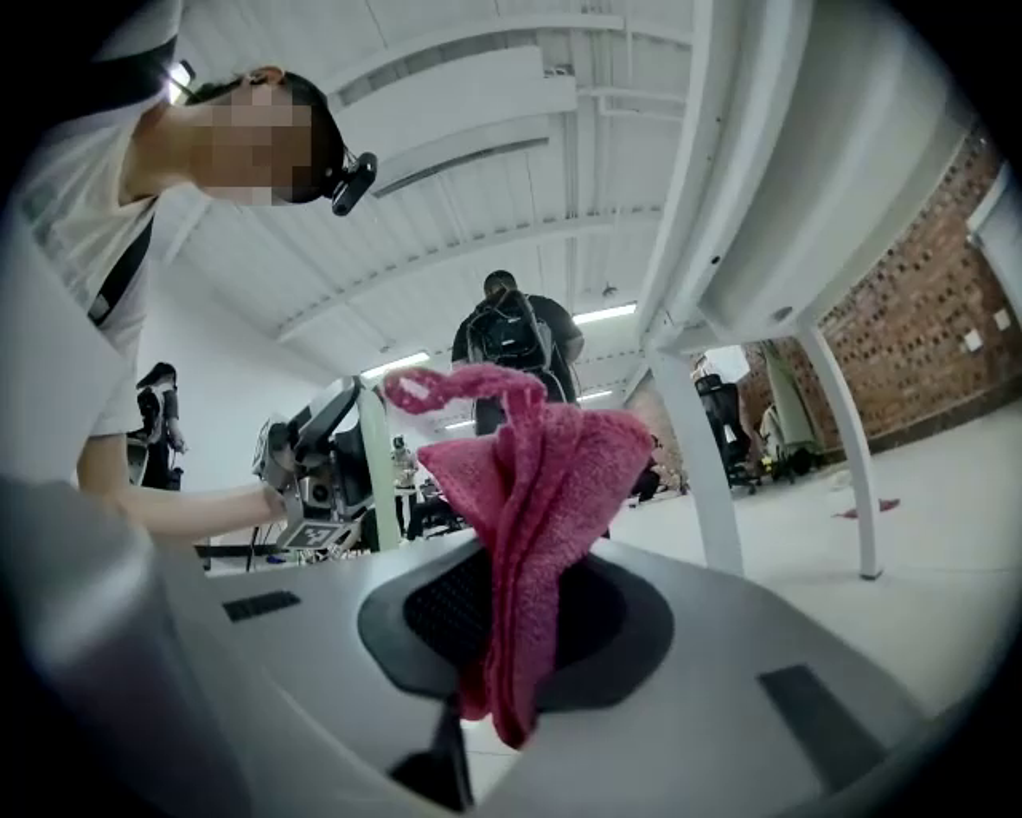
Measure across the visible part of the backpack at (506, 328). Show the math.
Real size ≈ 35.8 cm
Opposite edges: (467, 321), (551, 336)
Size in pixels = sqrt((551 - 467)^2 + (336 - 321)^2) = 85 px
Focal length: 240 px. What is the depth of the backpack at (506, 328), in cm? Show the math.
Distance = focal length * real size / size in pixels = 240 * 35.8 / 85 = 101.1 cm
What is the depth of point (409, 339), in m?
3.494
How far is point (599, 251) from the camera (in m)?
2.522
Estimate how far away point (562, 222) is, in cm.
209.5
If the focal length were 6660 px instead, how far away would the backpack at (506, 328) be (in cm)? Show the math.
Distance = focal length * real size / size in pixels = 6660 * 35.8 / 85 = 2805.0 cm
